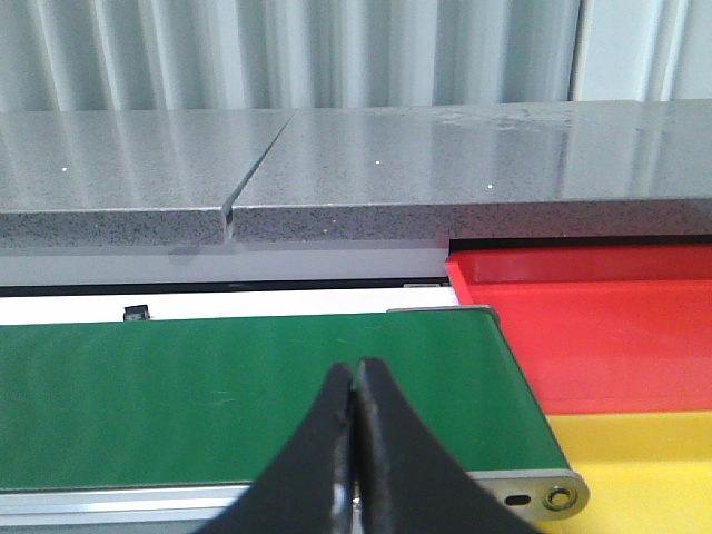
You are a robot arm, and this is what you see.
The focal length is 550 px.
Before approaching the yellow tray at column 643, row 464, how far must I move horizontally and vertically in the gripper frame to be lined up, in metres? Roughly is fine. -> Move 0.17 m to the right and 0.17 m down.
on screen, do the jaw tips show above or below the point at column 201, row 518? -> The jaw tips appear above the point at column 201, row 518 in the frame.
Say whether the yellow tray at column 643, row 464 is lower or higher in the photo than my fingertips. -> The yellow tray at column 643, row 464 is lower in the photo.
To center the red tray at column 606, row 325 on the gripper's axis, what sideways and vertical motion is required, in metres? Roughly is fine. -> The sideways and vertical offset from the gripper's axis to the red tray at column 606, row 325 is 0.22 m to the right and 0.16 m down.
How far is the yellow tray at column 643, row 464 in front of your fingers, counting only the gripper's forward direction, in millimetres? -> It's 176 mm.
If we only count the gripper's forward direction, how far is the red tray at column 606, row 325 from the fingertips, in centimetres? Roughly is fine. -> 34 cm more.
